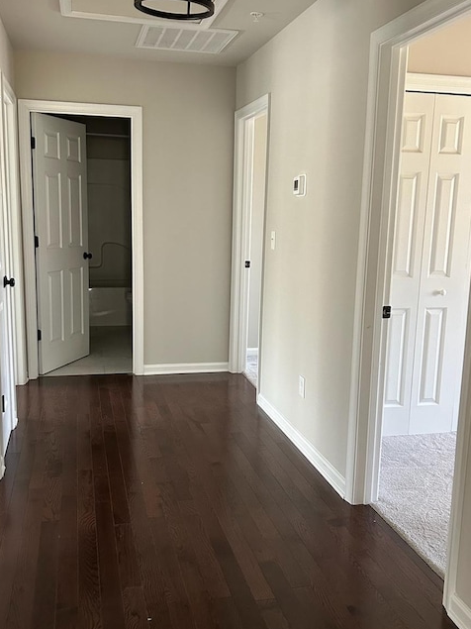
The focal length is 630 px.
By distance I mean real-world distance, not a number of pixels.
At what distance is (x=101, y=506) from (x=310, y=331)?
147 cm

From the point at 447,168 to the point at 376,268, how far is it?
47.1 inches

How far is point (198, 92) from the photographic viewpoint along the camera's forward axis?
4.95 meters

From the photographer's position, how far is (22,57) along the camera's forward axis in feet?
15.1

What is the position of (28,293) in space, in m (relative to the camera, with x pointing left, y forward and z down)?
(1.61, 4.87, -0.16)

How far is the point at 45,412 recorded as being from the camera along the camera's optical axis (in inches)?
165

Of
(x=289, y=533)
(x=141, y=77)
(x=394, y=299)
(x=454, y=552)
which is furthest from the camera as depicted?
(x=141, y=77)

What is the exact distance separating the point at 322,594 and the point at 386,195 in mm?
1678

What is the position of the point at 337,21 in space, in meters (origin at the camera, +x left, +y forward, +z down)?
(-0.50, 3.12, -1.44)

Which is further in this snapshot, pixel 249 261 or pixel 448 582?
pixel 249 261

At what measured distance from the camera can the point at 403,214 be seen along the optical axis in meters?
3.68

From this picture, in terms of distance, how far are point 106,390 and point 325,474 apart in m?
2.02

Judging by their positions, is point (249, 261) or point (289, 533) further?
point (249, 261)

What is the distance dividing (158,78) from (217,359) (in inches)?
89.8

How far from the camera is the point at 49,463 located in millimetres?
3376

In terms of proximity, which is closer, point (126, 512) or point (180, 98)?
point (126, 512)

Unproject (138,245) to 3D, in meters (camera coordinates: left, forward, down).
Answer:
(0.77, 5.01, -0.55)

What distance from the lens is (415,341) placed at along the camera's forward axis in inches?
150

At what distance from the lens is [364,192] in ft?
9.36

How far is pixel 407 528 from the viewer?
280 cm

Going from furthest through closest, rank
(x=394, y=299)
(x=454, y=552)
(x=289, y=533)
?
(x=394, y=299) > (x=289, y=533) > (x=454, y=552)

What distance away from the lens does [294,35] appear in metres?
3.70

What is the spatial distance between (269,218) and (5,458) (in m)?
2.23
